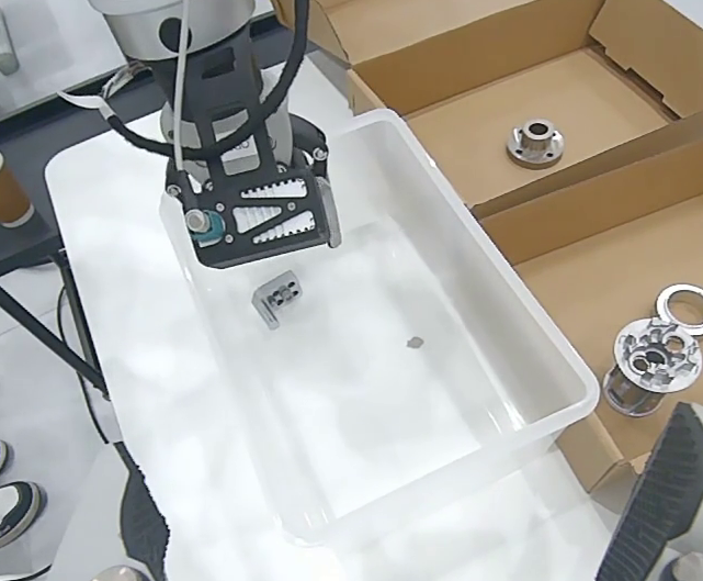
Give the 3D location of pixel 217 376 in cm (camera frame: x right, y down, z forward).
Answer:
(-10.8, 7.3, 43.4)

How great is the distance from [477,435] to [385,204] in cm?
23.8

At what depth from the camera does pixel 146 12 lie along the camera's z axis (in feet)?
0.904

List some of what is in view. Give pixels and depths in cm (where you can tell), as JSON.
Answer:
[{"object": "clear plastic bin", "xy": [492, 257]}, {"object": "small nut", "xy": [412, 342], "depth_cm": 42.2}, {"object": "L-shaped metal bracket", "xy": [280, 297], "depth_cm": 46.3}]

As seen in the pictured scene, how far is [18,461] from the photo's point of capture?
1155 millimetres

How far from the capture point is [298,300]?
18.35 inches

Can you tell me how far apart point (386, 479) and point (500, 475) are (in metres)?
0.080

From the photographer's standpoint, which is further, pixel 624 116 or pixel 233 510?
pixel 624 116

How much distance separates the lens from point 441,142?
575 millimetres

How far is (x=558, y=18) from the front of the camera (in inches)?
24.25

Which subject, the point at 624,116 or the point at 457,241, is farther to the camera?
the point at 624,116

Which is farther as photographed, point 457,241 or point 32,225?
point 32,225

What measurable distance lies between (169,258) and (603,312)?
39.5 centimetres

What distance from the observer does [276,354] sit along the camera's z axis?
0.437m

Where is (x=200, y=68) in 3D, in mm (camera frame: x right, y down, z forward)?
(-74, -107, 290)

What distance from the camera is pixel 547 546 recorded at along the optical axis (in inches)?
12.25

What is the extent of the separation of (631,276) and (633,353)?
0.128m

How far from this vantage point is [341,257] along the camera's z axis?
0.487 m
